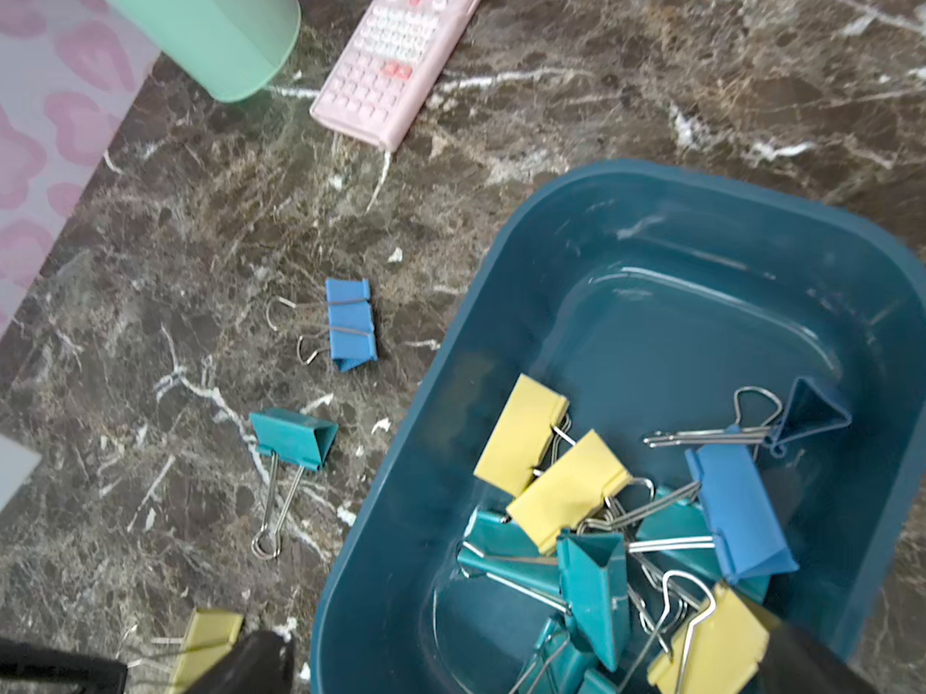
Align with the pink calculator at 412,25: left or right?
Pretty sure it's left.
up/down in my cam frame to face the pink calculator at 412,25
Up.
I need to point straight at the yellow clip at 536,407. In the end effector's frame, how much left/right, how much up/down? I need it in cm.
Move the gripper 0.7 cm to the right and 3.3 cm down.
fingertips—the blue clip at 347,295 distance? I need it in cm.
approx 25.5 cm
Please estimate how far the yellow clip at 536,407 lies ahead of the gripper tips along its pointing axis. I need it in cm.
Roughly 14.6 cm.
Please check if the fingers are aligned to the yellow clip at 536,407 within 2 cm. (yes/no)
No.
